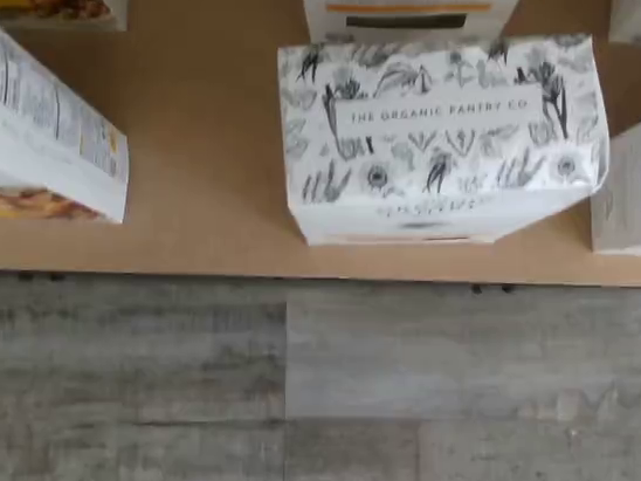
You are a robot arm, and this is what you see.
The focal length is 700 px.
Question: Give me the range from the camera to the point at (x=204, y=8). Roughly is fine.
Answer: The point at (x=204, y=8) appears at a camera distance of 470 millimeters.

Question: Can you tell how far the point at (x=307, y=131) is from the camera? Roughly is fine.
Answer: The point at (x=307, y=131) lies at roughly 273 millimeters from the camera.

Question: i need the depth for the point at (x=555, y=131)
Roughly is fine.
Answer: The range from the camera to the point at (x=555, y=131) is 265 millimeters.

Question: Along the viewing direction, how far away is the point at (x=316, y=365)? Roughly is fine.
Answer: The range from the camera to the point at (x=316, y=365) is 516 millimeters.

